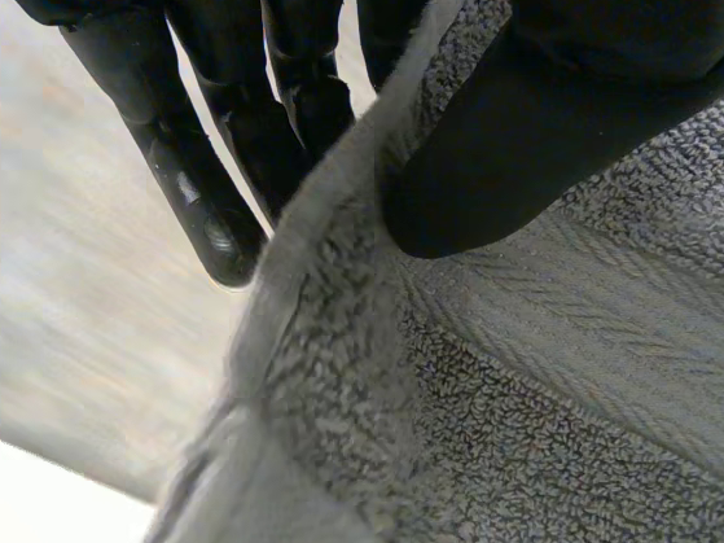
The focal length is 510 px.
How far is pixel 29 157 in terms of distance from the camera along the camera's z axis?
495mm

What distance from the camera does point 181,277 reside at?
557mm

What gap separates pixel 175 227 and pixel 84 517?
298mm

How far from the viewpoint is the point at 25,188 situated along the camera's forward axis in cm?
49.8

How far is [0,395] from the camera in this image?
0.52m

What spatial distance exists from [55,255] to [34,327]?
0.08m

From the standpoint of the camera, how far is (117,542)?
0.49m

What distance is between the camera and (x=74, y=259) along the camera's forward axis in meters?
0.52

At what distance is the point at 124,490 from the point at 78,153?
0.37 m

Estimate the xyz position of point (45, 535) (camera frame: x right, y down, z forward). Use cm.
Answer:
(-27.5, 23.0, 44.2)

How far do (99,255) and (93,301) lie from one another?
0.158 feet

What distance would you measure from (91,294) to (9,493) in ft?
0.63

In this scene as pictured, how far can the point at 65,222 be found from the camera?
1.685 feet

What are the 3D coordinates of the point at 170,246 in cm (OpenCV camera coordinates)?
(-20.5, -2.6, 54.8)

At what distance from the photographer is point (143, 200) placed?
1.744 ft

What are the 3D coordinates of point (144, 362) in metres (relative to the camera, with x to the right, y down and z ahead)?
(-0.238, 0.100, 0.560)

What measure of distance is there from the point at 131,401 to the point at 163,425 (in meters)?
0.05

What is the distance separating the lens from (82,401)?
54.7 centimetres
